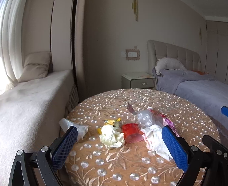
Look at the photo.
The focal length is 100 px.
**Question:** Who is nearer to the camera, the spot at <167, 171> or the nightstand at <137, 80>? Format: JSON
**Answer:** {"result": "spot at <167, 171>"}

**Question:** Looking at this photo, what's the depth of the crumpled cream paper at <111, 136> (mm)? A rough figure will do. Format: JSON
**Answer:** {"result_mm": 286}

**Question:** Looking at this photo, is the white paper towel at <157, 142> farther from the camera than the spot at <113, 22>? Format: JSON
**Answer:** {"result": false}

**Question:** dist the spot at <147, 150> to the crumpled cream paper at <111, 136> (mm)? A rough figure will do. Format: JSON
**Answer:** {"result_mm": 128}

**Question:** Estimate the camera's range to the round table at <135, 170>. Report lengths in mm. A rough figure will do. Format: JSON
**Answer:** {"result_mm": 220}

**Question:** Compute the depth of the spot at <103, 128> in camera coordinates. Report lengths in mm. A rough figure will do. Format: JSON
**Answer:** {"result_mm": 311}

